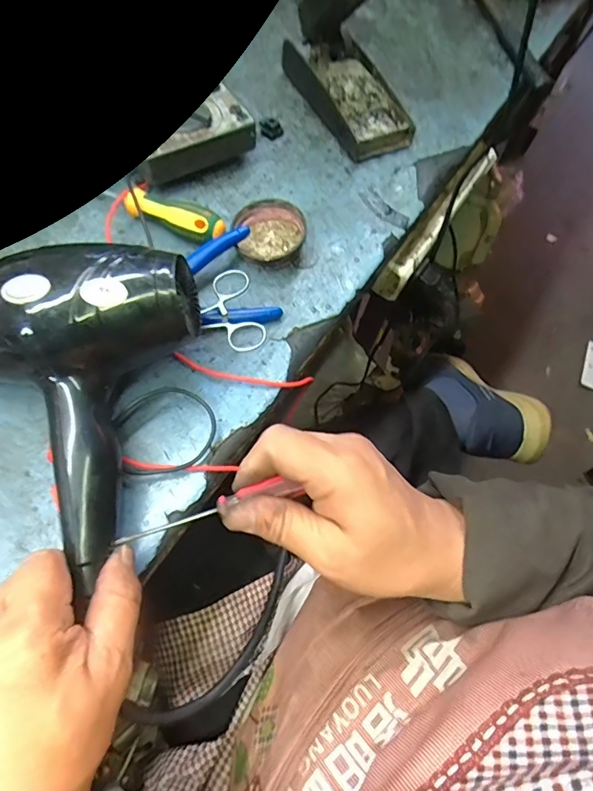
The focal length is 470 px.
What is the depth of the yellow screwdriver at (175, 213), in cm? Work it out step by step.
Opposite edges: (125, 194), (222, 233)
True span parallel to the image plane ≈ 8.8 cm
Apparent span = √((222 - 125)² + (233 - 194)²) = 105 px
Distance from the camera = focal length × true span / apparent span = 470 × 8.8 / 105 = 39.4 cm
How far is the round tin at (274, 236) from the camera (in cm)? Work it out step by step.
Opposite edges: (232, 226), (306, 226)
True span parallel to the image plane ≈ 6.3 cm
Apparent span = 306 - 232 = 74 px
Distance from the camera = focal length × true span / apparent span = 470 × 6.3 / 74 = 40.0 cm
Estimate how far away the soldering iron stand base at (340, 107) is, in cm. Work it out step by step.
Opposite edges: (287, 39), (380, 155)
True span parallel to the image plane ≈ 15.1 cm
Apparent span = √((380 - 287)² + (155 - 39)²) = 149 px
Distance from the camera = focal length × true span / apparent span = 470 × 15.1 / 149 = 47.6 cm
